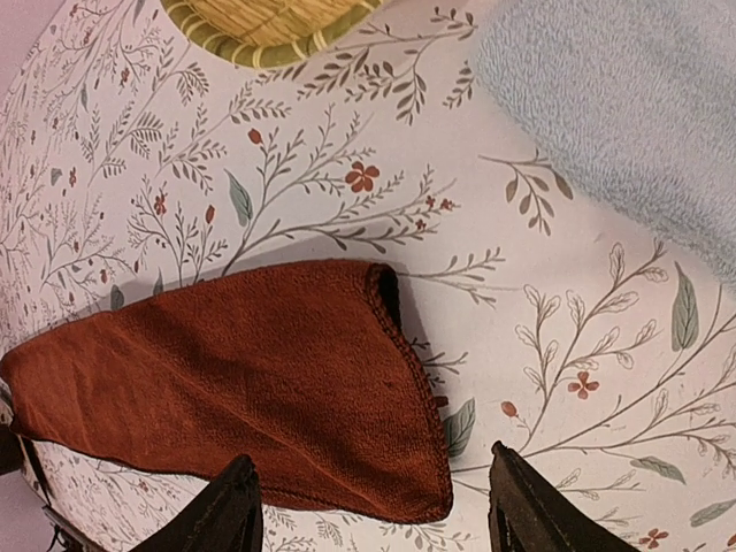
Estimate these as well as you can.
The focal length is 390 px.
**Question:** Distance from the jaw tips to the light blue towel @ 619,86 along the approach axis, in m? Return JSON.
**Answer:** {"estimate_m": 0.07}

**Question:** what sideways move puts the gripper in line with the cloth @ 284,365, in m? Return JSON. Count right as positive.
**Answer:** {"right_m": -0.04}

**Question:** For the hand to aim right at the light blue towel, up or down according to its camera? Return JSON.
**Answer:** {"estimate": "up"}

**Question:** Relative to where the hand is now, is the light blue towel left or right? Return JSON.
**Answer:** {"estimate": "right"}

